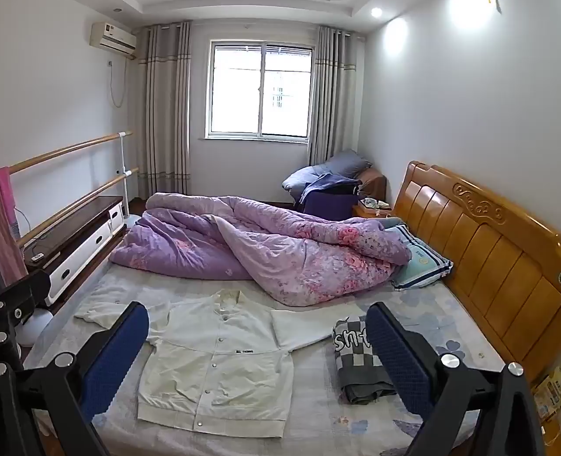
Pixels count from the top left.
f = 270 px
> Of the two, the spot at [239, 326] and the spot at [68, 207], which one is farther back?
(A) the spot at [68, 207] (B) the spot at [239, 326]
A
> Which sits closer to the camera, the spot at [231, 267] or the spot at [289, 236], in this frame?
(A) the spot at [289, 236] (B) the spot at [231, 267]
B
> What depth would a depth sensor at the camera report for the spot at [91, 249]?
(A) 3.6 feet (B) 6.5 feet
B
